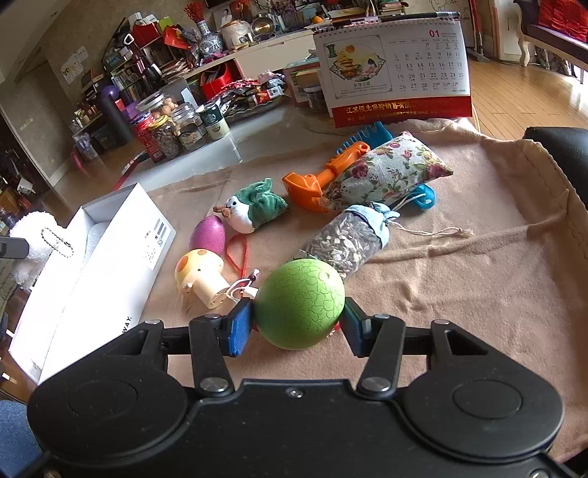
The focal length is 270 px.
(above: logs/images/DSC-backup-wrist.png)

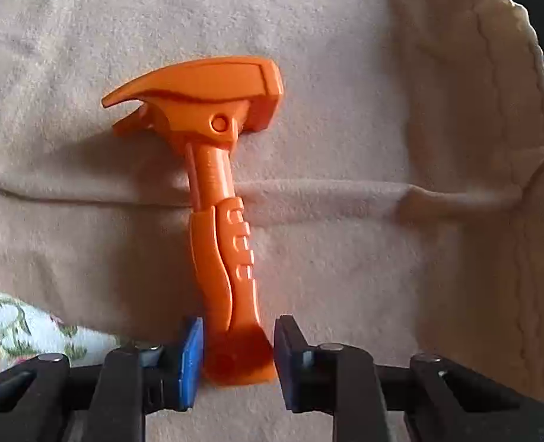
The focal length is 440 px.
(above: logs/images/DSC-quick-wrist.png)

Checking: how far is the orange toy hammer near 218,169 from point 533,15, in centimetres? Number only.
20

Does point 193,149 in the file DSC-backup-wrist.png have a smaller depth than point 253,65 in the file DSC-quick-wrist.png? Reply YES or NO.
NO

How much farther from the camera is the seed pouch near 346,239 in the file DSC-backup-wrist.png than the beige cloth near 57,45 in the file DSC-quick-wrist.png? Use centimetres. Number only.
5

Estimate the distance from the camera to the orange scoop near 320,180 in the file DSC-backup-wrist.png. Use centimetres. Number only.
36

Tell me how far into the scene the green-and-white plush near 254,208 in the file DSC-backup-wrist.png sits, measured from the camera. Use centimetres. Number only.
34

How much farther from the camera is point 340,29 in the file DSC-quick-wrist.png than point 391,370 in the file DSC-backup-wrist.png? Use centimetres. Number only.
17

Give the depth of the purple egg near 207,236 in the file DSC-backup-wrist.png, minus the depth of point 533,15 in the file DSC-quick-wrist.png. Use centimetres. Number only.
12

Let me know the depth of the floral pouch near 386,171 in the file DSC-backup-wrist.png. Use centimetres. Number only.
28

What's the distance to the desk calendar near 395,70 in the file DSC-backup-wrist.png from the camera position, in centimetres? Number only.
33

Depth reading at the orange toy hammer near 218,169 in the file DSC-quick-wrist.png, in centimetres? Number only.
15

